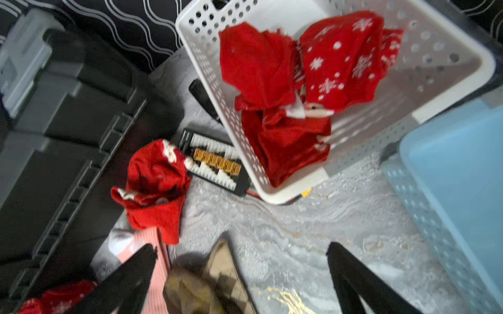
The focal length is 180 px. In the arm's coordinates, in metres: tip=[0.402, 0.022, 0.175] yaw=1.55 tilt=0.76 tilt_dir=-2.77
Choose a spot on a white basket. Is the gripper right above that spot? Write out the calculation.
White basket: pixel (446, 62)
Where the gripper would land: (286, 221)
Gap right in the picture ≈ 0.155 m
Gap up in the picture ≈ 0.138 m
Picture right, in the arm's axes = (cos(yaw), sin(yaw)) = (cos(1.55), sin(1.55)) = (0.021, 1.000)
Picture up, in the arm's axes = (-sin(yaw), cos(yaw)) = (-1.000, 0.021)
Move = gap right × picture right + gap up × picture up = 0.155 × (0.021, 1.000) + 0.138 × (-1.000, 0.021) = (-0.135, 0.158) m
New position = tip + move = (0.402, 0.022) + (-0.135, 0.158) = (0.267, 0.180) m
Length of the move = √((-0.135)² + 0.158²) = 0.208 m
Lined up (within 0.02 m)? 0.208 ≥ 0.02, so no
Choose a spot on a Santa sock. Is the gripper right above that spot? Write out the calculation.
Santa sock: pixel (154, 187)
Where the gripper would land: (286, 221)
Gap right in the picture ≈ -0.202 m
Gap up in the picture ≈ 0.044 m
Picture right, in the arm's axes = (cos(yaw), sin(yaw)) = (cos(1.55), sin(1.55)) = (0.021, 1.000)
Picture up, in the arm's axes = (-sin(yaw), cos(yaw)) = (-1.000, 0.021)
Move = gap right × picture right + gap up × picture up = -0.202 × (0.021, 1.000) + 0.044 × (-1.000, 0.021) = (-0.048, -0.201) m
New position = tip + move = (0.402, 0.022) + (-0.048, -0.201) = (0.354, -0.179) m
Length of the move = √((-0.048)² + (-0.201)²) = 0.207 m
Lined up (within 0.02 m)? 0.207 ≥ 0.02, so no
